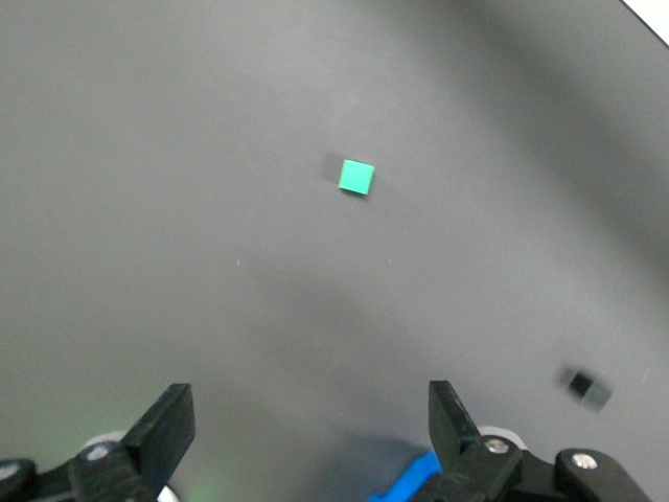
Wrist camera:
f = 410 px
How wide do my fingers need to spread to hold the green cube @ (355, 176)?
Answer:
4.1 cm
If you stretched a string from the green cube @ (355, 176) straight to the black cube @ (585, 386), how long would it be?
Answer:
46.4 cm
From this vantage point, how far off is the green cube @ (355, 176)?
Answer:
53.1 cm
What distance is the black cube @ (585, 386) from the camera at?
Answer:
60.1 cm
